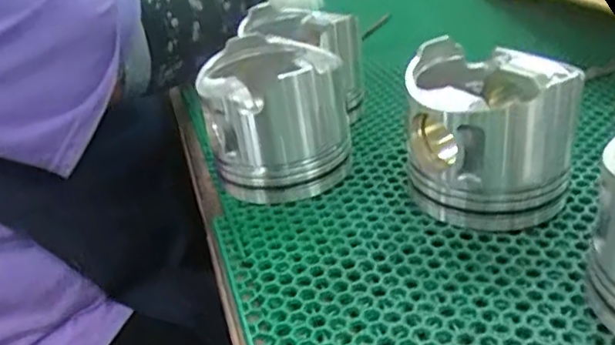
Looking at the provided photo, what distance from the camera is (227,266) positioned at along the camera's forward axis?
41.4 centimetres

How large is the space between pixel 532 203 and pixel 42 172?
1.462 feet

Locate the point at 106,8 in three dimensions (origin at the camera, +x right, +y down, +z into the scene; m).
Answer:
(-0.185, -0.151, 0.558)

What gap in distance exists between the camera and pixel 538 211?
0.401m

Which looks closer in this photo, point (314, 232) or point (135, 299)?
point (314, 232)

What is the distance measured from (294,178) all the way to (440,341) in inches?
6.90

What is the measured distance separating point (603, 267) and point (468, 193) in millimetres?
109

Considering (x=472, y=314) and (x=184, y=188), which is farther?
(x=184, y=188)

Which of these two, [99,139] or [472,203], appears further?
[99,139]

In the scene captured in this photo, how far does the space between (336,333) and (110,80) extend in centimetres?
33.3

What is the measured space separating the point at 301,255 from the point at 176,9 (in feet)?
1.058

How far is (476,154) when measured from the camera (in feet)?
1.243

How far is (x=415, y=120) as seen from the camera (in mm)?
402

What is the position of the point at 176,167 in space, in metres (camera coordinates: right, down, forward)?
(-0.143, -0.006, 0.664)

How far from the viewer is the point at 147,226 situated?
2.246 ft

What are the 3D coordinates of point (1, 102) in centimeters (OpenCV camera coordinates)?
(-27.5, -6.3, 54.4)

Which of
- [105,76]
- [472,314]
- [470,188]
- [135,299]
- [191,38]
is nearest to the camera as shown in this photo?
[472,314]

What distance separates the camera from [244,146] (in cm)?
45.0

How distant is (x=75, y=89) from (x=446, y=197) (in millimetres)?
346

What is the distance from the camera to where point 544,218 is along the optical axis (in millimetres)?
402

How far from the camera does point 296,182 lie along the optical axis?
1.506 ft

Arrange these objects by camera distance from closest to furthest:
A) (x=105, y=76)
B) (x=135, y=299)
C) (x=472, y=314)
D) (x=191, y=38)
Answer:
(x=472, y=314)
(x=105, y=76)
(x=191, y=38)
(x=135, y=299)

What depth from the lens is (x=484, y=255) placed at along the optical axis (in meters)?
0.385
